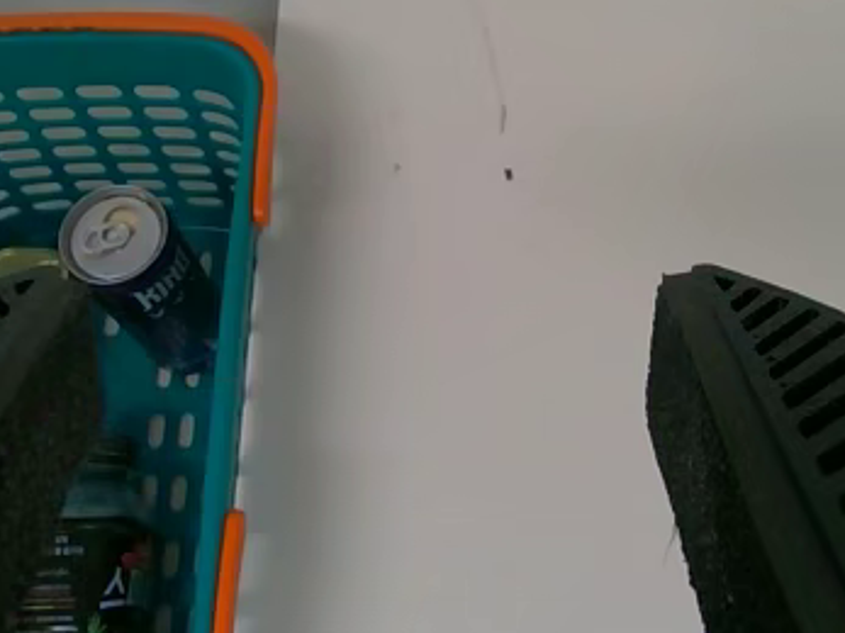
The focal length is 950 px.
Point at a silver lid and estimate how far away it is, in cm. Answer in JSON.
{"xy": [115, 227], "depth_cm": 47.4}
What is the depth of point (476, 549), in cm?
41.5
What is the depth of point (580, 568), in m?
0.410
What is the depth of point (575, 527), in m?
0.418
